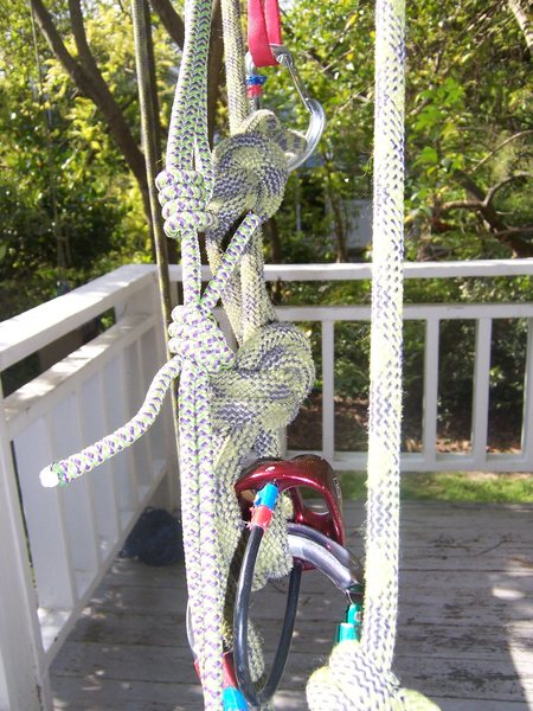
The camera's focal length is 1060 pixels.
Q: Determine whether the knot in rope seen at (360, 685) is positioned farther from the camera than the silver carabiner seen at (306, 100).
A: No.
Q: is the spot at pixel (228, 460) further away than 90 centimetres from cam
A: No.
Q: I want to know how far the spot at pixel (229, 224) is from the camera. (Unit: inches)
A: 18.7 inches.
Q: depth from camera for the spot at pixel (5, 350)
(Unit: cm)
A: 62.3 centimetres.
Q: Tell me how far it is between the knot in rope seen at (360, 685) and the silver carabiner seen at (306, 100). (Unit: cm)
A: 29.4 centimetres.
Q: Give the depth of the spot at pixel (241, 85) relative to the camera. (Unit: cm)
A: 50.0 centimetres.
